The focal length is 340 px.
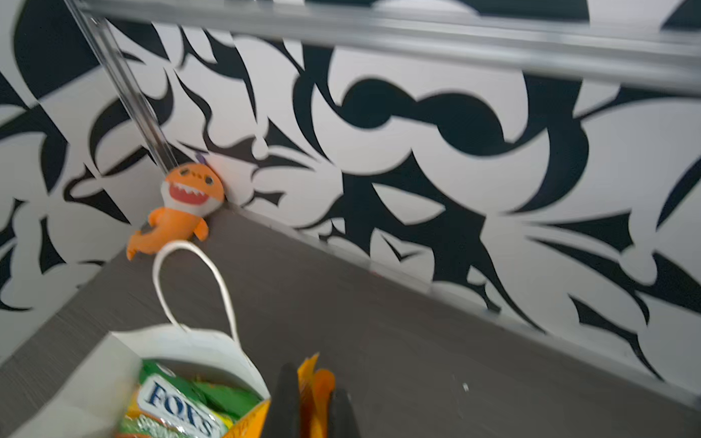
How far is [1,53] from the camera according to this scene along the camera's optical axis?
0.498 m

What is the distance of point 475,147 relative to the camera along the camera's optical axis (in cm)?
42.7

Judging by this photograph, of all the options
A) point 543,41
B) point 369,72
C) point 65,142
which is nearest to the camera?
point 543,41

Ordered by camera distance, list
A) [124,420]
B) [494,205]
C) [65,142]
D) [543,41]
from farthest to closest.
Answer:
[65,142]
[494,205]
[124,420]
[543,41]

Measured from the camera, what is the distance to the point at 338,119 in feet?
1.637

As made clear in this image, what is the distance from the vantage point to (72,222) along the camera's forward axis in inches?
26.34

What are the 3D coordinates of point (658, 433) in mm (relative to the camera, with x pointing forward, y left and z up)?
(471, -395, -258)

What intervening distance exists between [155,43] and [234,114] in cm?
17.4

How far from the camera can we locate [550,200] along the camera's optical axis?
0.428 m

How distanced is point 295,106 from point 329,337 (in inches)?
14.02

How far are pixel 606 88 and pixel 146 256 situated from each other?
0.784 m

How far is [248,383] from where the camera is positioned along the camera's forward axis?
0.366 metres

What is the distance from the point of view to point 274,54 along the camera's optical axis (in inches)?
18.59

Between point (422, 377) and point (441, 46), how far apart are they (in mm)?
426

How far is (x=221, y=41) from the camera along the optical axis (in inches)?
19.61

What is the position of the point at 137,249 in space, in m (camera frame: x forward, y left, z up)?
(0.663, 0.431, -0.056)

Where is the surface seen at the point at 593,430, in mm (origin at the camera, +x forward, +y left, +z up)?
(475, -317, -259)

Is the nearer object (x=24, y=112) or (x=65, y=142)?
(x=24, y=112)

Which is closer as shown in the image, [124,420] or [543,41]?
[543,41]

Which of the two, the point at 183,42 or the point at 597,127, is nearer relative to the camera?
the point at 597,127

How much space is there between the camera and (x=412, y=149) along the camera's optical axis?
0.473m

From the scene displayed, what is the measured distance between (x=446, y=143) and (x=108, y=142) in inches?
26.85

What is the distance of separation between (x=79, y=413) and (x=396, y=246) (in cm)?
47.6
